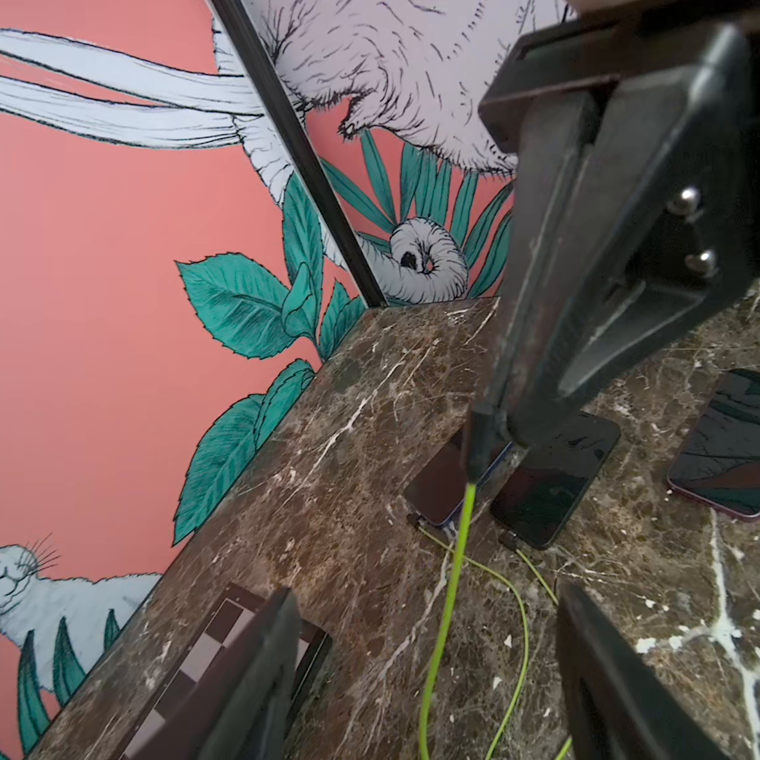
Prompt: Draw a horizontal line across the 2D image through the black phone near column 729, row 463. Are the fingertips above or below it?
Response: In the 2D image, the fingertips are below the black phone near column 729, row 463.

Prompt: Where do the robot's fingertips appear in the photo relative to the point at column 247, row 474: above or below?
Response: In the photo, the robot's fingertips are below the point at column 247, row 474.

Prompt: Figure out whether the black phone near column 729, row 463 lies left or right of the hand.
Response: The answer is right.

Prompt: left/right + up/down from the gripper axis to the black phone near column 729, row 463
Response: It's 26.1 cm to the right and 15.3 cm down.

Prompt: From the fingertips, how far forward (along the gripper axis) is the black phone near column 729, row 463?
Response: Roughly 23.2 cm ahead of the tips.

